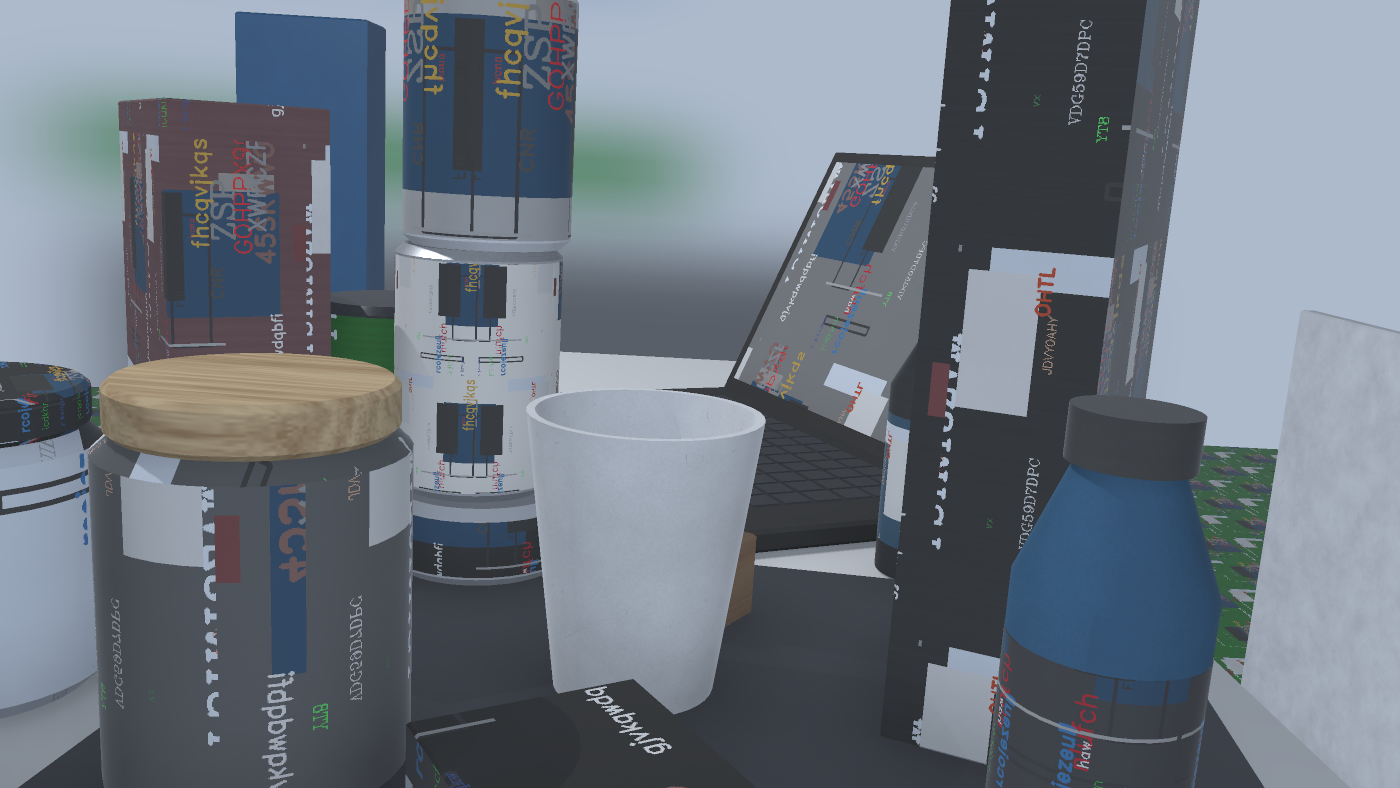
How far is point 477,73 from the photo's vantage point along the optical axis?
479mm

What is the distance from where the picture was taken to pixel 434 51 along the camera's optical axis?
1.579ft

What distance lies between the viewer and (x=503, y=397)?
0.510 meters

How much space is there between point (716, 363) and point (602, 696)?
0.768 meters

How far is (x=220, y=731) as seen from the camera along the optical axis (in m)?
0.310

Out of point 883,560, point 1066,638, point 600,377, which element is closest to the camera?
point 1066,638

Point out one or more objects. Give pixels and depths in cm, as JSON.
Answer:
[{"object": "bottle", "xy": [1111, 611], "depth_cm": 25.9}, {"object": "jar", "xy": [252, 572], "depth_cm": 30.3}]

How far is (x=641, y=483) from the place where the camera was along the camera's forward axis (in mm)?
377

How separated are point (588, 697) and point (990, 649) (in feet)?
0.425

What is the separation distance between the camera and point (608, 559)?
0.387m

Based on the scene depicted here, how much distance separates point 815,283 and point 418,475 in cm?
43.6

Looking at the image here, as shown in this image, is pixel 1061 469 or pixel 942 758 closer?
pixel 1061 469

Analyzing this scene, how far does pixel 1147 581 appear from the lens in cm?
25.9

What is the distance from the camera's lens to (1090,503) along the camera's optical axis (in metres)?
0.266

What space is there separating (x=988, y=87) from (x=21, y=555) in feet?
1.089

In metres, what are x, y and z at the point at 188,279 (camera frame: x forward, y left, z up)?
(0.440, 0.190, 0.043)

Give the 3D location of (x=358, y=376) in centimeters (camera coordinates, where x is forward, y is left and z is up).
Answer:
(34.3, 9.9, 0.5)

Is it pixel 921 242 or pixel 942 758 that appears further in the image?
pixel 921 242
